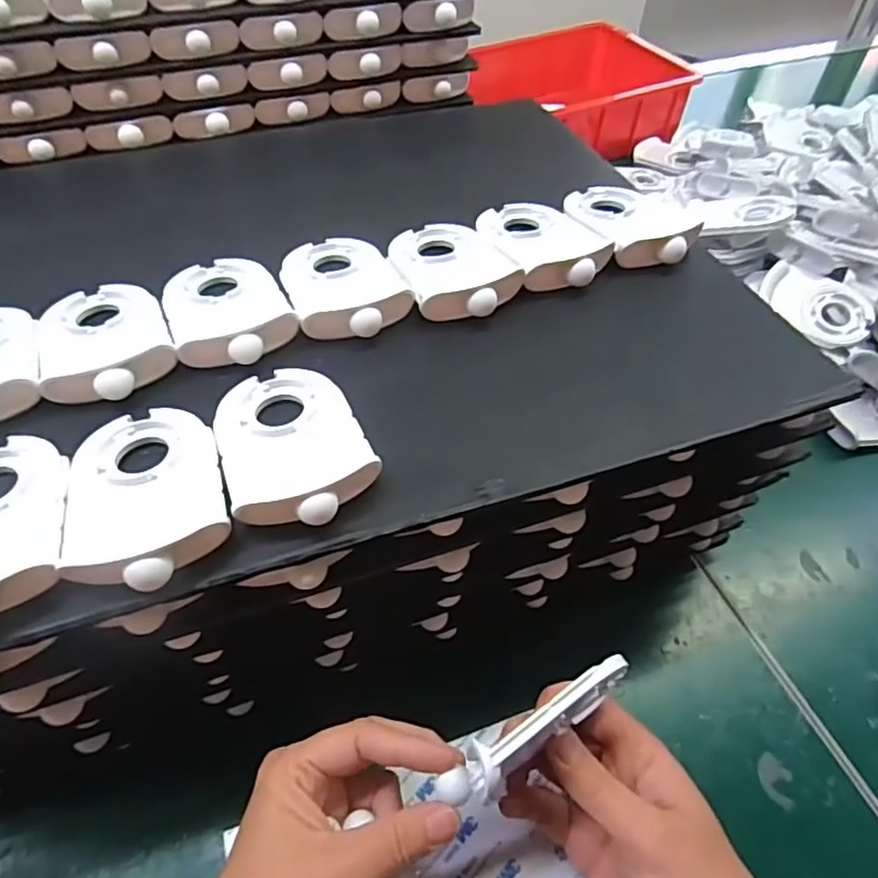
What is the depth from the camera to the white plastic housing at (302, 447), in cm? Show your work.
Opposite edges: (220, 461), (381, 461)
True size across the line of sight ≈ 6.7 cm
Apparent size = 381 − 220 = 161 px
Focal length ≈ 620 px
Depth = focal length × true size / apparent size = 620 × 6.7 / 161 = 25.8 cm
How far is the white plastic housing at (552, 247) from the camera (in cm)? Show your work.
Opposite edges: (481, 213), (593, 280)
True size across the line of sight ≈ 7.5 cm
Apparent size = √((593 − 481)² + (280 − 213)²) = 131 px
Depth = focal length × true size / apparent size = 620 × 7.5 / 131 = 35.5 cm
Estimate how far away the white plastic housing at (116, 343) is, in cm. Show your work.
Opposite edges: (38, 350), (176, 351)
True size across the line of sight ≈ 6.6 cm
Apparent size = √((176 − 38)² + (351 − 350)²) = 138 px
Depth = focal length × true size / apparent size = 620 × 6.6 / 138 = 29.7 cm
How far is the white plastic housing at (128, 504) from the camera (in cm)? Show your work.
Opposite edges: (151, 409), (151, 592)
True size across the line of sight ≈ 7.1 cm
Apparent size = 592 − 409 = 183 px
Depth = focal length × true size / apparent size = 620 × 7.1 / 183 = 24.1 cm
